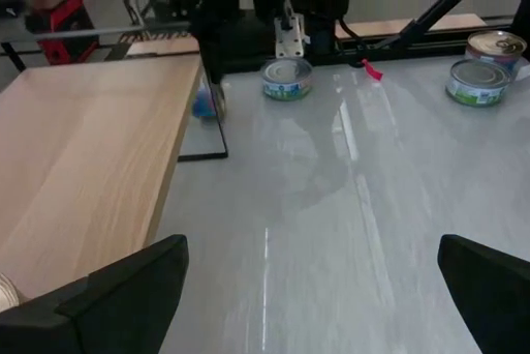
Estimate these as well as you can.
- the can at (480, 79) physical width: 7.8 cm
